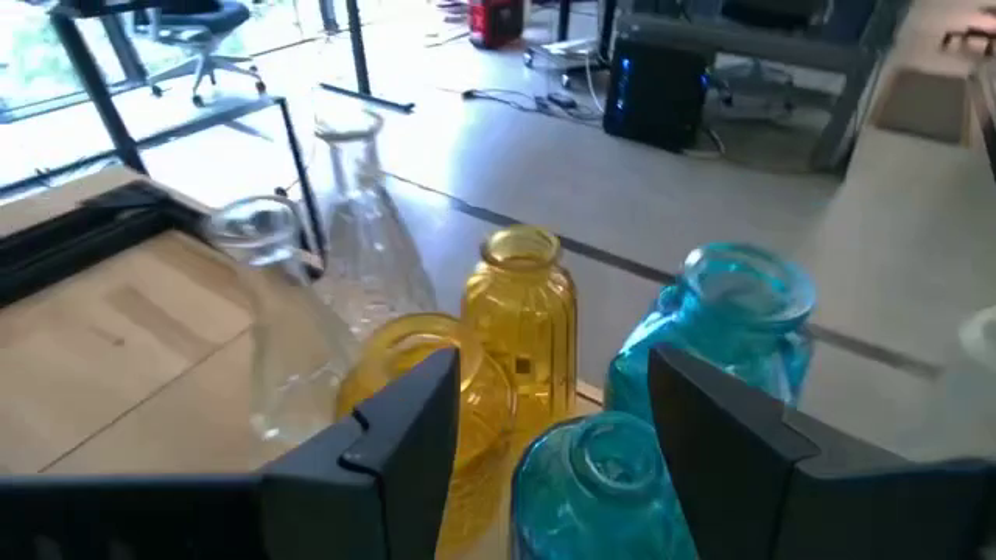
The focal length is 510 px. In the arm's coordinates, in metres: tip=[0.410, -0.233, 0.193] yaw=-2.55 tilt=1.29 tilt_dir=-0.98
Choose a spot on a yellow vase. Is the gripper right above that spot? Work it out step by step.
Yellow vase: pixel (399, 344)
Spot straight below the gripper: (544, 528)
Offset right in the image ≈ -0.052 m
Offset up in the image ≈ 0.063 m
Image right, in the arm's axes = (cos(yaw), sin(yaw)) = (cos(-2.55), sin(-2.55)) = (-0.830, -0.558)
Image up, in the arm's axes = (-sin(yaw), cos(yaw)) = (0.558, -0.830)
Move = offset right × image right + offset up × image up = -0.052 × (-0.830, -0.558) + 0.063 × (0.558, -0.830) = (0.078, -0.023) m
New position = tip + move = (0.410, -0.233) + (0.078, -0.023) = (0.488, -0.256) m
Distance to move = √(0.078² + (-0.023)²) = 0.081 m
Lined up (within 0.02 m)? 0.081 ≥ 0.02, so no
